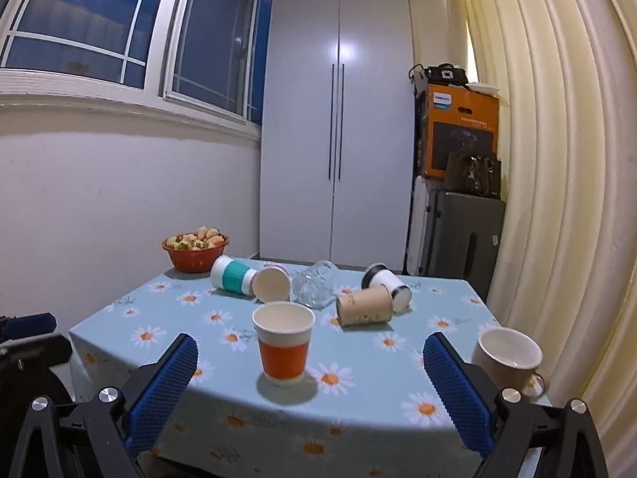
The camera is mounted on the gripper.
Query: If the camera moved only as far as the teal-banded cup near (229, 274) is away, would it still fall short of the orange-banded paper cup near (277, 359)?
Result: no
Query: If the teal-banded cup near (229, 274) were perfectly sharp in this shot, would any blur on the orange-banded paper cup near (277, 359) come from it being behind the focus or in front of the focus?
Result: in front of the focus
